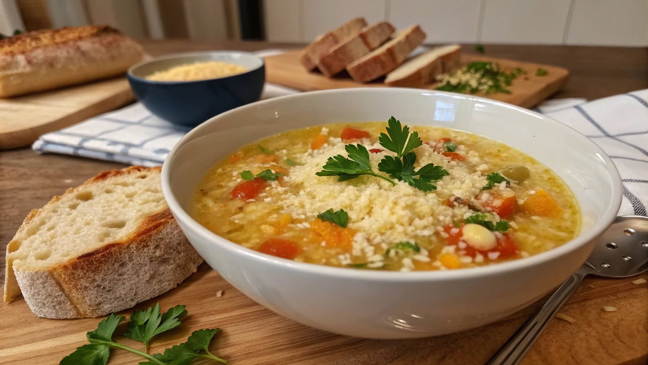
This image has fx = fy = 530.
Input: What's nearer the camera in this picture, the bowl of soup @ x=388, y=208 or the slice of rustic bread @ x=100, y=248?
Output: the bowl of soup
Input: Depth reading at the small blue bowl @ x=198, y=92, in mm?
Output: The small blue bowl @ x=198, y=92 sits about 387 millimetres away.
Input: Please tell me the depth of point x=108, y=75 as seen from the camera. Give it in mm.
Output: The camera is 541 millimetres from point x=108, y=75.
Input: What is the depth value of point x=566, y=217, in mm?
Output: Approximately 235 millimetres.
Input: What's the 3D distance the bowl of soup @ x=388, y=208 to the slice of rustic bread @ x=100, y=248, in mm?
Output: I get 138 millimetres.
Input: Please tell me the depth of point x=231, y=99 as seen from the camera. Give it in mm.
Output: 404 millimetres from the camera.
